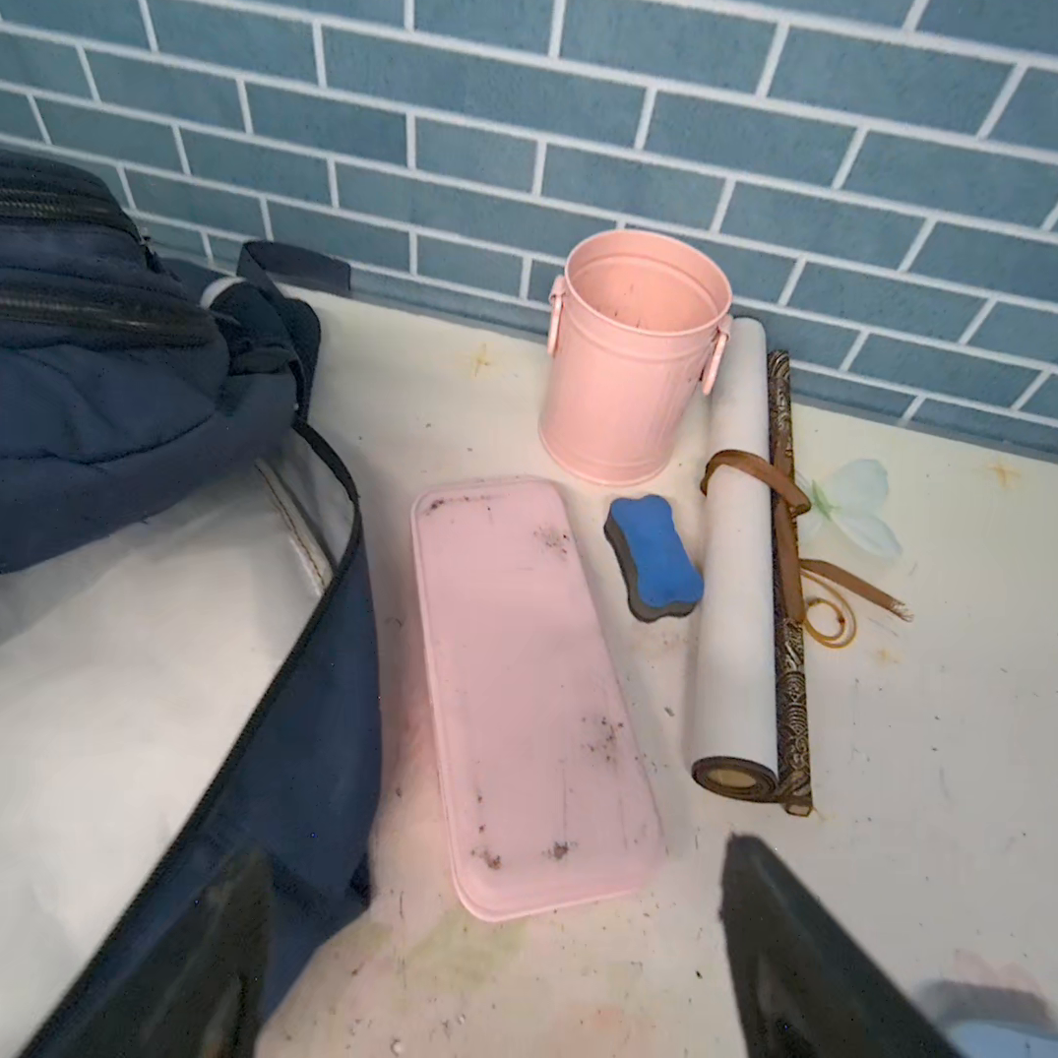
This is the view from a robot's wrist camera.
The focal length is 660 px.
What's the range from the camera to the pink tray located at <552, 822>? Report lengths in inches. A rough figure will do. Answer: It's about 11 in away.
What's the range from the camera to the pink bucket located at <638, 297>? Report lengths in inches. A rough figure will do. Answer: It's about 17 in away.
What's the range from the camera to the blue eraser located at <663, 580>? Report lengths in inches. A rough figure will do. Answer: It's about 15 in away.
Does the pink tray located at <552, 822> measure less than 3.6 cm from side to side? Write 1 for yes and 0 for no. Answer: 0
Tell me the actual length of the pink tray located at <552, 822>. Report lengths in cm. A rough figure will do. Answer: It's about 20 cm long.
